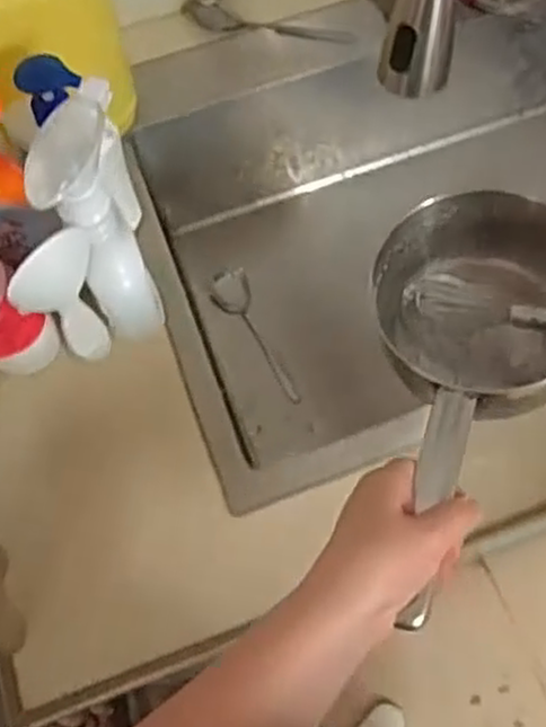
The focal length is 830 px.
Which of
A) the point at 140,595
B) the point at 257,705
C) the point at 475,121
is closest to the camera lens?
the point at 257,705

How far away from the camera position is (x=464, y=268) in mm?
654

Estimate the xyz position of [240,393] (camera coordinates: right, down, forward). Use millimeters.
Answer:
(-35, 32, 912)

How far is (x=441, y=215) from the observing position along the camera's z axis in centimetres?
62.4

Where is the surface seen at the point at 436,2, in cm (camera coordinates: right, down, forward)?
(10.8, -23.9, 52.6)

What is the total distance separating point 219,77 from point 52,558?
51.3 cm

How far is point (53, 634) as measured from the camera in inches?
25.07

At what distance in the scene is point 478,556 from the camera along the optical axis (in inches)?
58.65

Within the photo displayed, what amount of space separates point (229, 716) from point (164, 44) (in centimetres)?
64.9

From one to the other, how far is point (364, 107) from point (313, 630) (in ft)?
2.159

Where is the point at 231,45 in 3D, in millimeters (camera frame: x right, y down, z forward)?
(-44, -338, 847)

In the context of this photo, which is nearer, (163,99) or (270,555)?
(270,555)

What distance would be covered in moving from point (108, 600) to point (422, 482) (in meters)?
0.264

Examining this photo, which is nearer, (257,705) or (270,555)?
(257,705)

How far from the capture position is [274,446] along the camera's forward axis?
2.982 feet

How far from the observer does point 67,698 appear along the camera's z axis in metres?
0.623

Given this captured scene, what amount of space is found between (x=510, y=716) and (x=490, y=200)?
107.2cm

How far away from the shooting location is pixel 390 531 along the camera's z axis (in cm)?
46.1

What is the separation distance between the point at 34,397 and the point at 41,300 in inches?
5.17

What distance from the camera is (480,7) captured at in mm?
832

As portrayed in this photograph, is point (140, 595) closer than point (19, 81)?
No

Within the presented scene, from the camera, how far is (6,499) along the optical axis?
0.662 meters

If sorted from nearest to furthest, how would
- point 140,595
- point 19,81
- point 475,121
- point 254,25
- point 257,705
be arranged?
point 257,705 → point 19,81 → point 140,595 → point 254,25 → point 475,121
